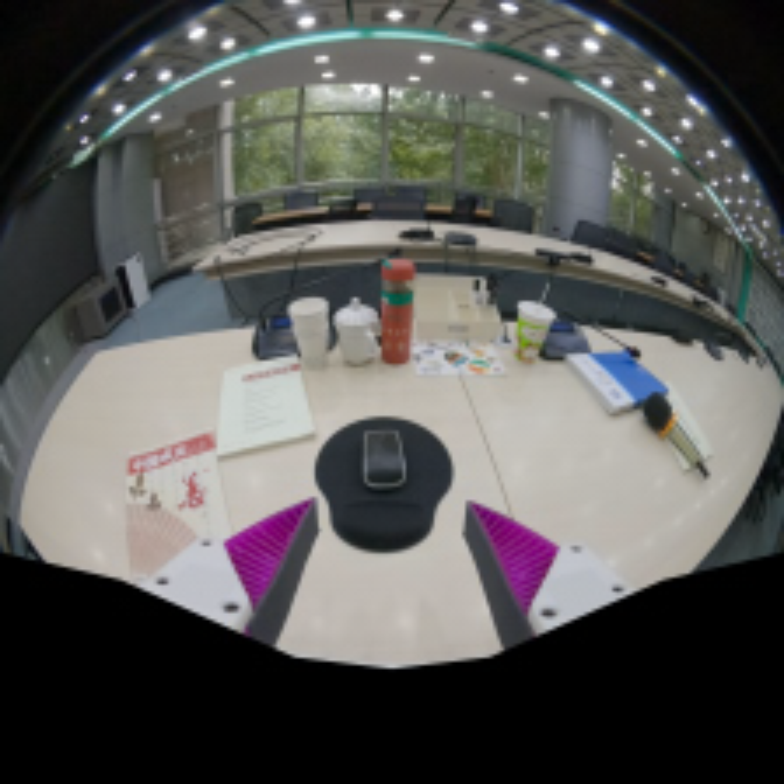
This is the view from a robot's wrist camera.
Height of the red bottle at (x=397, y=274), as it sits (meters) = 0.216
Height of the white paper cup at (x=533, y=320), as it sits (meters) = 0.136
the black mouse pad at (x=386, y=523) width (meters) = 0.193
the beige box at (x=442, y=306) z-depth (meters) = 0.768
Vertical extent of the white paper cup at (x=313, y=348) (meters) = 0.086
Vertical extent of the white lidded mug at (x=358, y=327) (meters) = 0.132
